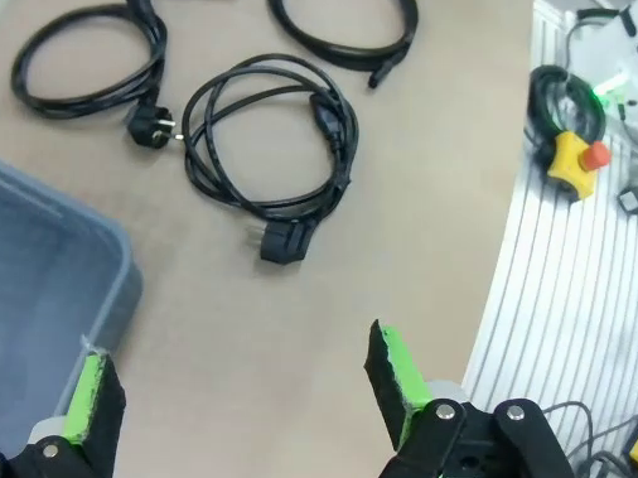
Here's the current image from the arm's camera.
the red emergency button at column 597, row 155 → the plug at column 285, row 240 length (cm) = 49.0
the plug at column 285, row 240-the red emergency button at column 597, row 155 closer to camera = plug
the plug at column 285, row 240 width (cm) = 4.1
